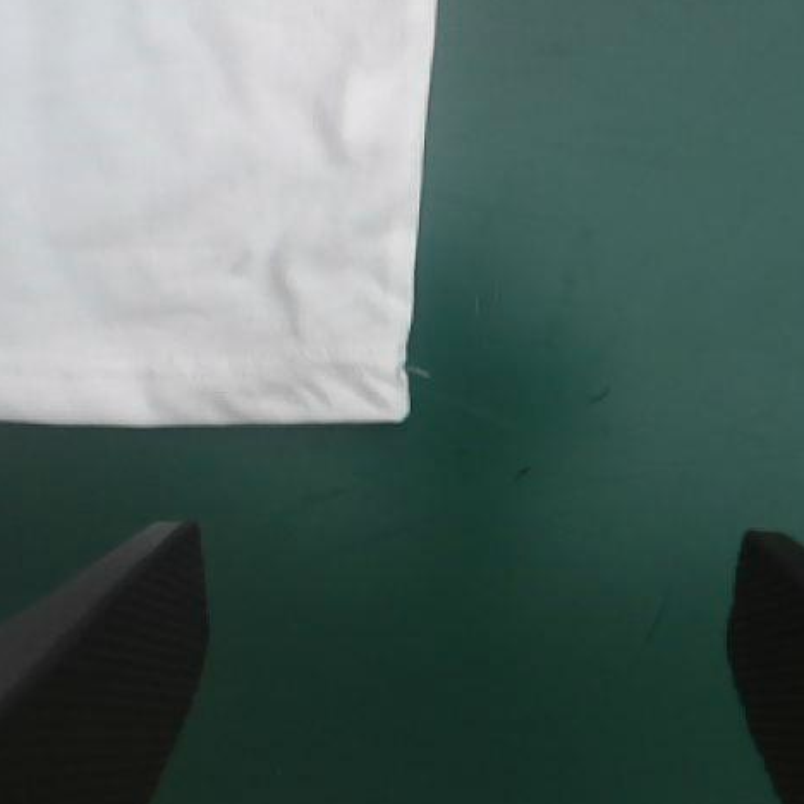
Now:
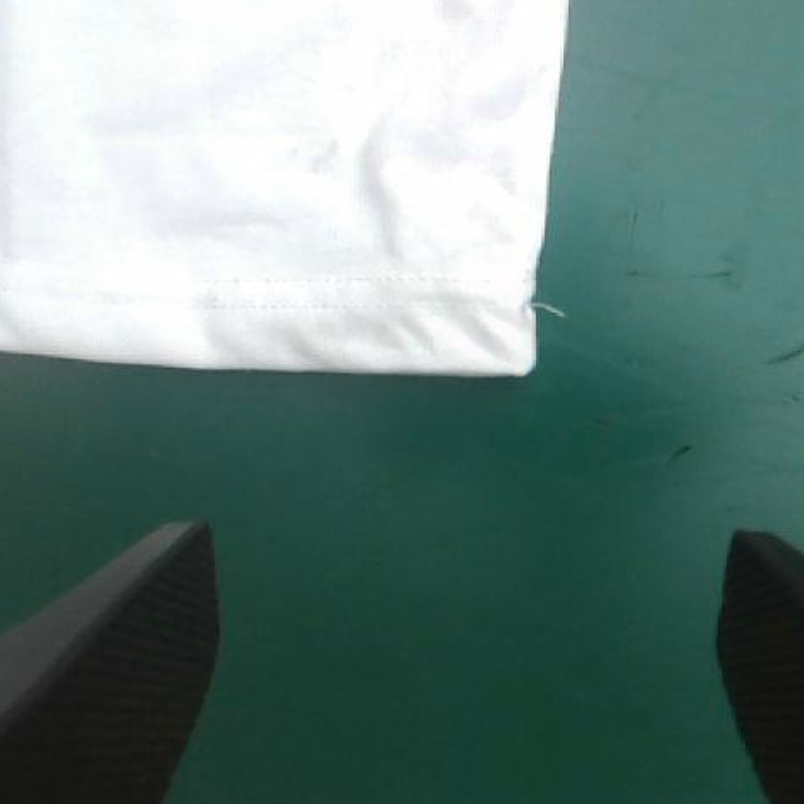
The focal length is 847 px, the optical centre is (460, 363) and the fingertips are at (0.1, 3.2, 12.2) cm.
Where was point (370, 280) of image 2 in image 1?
[278, 354]
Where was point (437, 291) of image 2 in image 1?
[331, 361]
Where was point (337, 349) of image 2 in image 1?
[253, 407]
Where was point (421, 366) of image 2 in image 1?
[320, 418]
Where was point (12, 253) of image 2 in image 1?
out of view
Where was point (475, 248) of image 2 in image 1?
[359, 329]
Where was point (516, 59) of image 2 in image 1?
[385, 193]
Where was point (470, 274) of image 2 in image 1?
[356, 348]
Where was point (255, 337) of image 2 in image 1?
[186, 400]
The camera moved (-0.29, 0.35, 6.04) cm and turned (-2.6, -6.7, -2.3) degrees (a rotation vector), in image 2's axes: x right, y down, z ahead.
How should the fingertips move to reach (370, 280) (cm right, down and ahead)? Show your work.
Same point in image 1: (278, 354)
Lens distortion: small
Without the rotation = (278, 354) rotated by (2.6, 6.7, 2.3) degrees = (381, 311)
Shift in y = 311 - 280 = 31 px
Pixels from centre = 311 - 363 = -52 px
Depth = (focal length · move down - pixels from centre · move ahead) / shift = (847 · 0.35 - (-52) · 6.04) / 31 = (296.45 - (-314.08)) / 31 = 610.53 / 31 = 19.7 cm
Right of the camera = (x - centre x) · depth / focal length = (370 - 460) · 19.7 / 847 = -2.1 cm
Down from the camera = (y - centre y) · depth / focal length = (280 - 363) · 19.7 / 847 = -1.9 cm
Offset = (right, down, depth) - fingertips = (-2.1, -1.9, 19.7) - (0.1, 3.2, 12.2) = (-2.2, -5.1, 7.5) cm
Would closing now pinch that exact spot? no
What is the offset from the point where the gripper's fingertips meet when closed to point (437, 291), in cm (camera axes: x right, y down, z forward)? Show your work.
Same point in image 1: (331, 361)
Lens distortion: small
Without the rotation = (331, 361) rotated by (2.6, 6.7, 2.3) degrees = (432, 320)
Shift in y = 320 - 291 = 29 px
Pixels from centre = 320 - 363 = -43 px
Depth = (focal length · move down - pixels from centre · move ahead) / shift = (847 · 0.35 - (-43) · 6.04) / 29 = (296.45 - (-259.72)) / 29 = 556.17 / 29 = 19.2 cm
Right of the camera = (x - centre x) · depth / focal length = (437 - 460) · 19.2 / 847 = -0.5 cm
Down from the camera = (y - centre y) · depth / focal length = (291 - 363) · 19.2 / 847 = -1.6 cm
Offset = (right, down, depth) - fingertips = (-0.5, -1.6, 19.2) - (0.1, 3.2, 12.2) = (-0.6, -4.8, 7.0) cm
Would closing now pinch that exact spot? no
